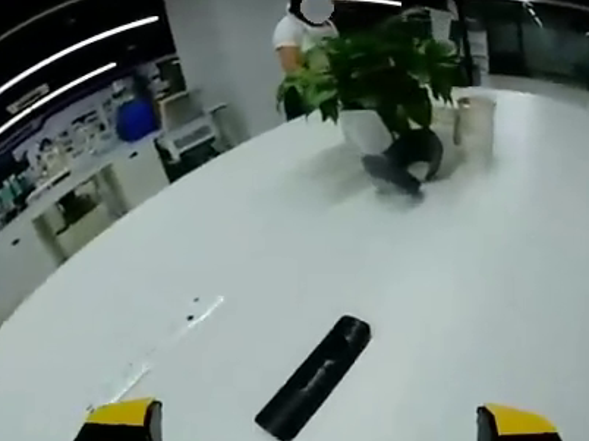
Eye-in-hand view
<question>depth from camera for the potted plant at <378, 73>
Give it in centimetres.</question>
<answer>50.2 centimetres</answer>
<question>Roughly how far is the white table at <528, 271> from point <142, 309> in the actual scene in centimetres?</question>
<answer>54.5 centimetres</answer>
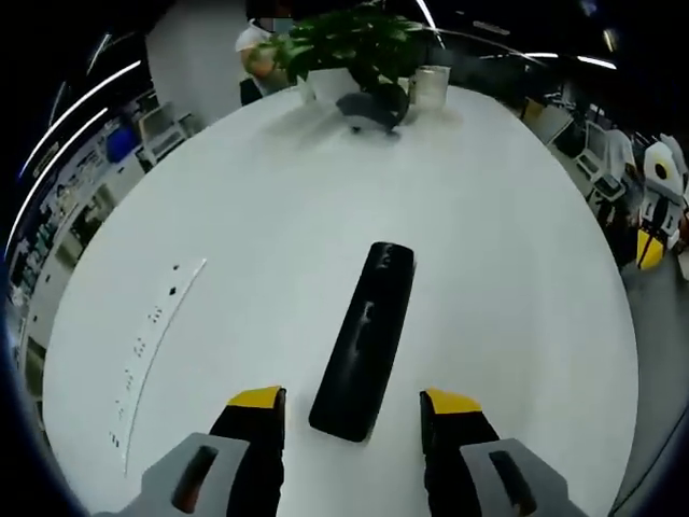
<question>depth from camera for the long black remote control at <366, 339>
Give it in centimetres.</question>
<answer>14.7 centimetres</answer>
<question>Roughly how far is the white table at <506, 248> from the long black remote control at <366, 339> in the actual scene in centimetres?</question>
<answer>17.5 centimetres</answer>
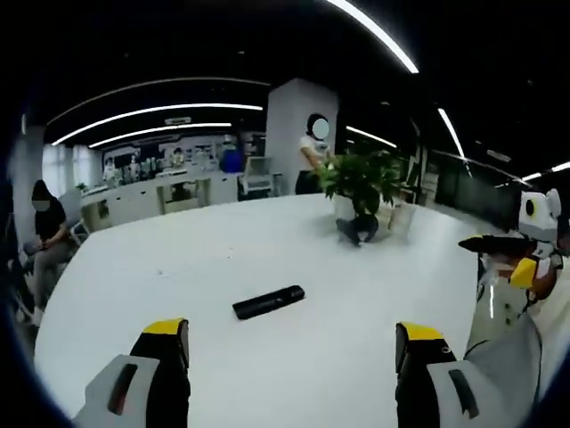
<question>depth from camera for point <166, 262>
Give it in centimetres.</question>
<answer>44.4 centimetres</answer>
<question>Roughly how far is point <414, 242> from the long black plastic remote control at <269, 302> in the actual scene in centimetres?</question>
<answer>63.6 centimetres</answer>
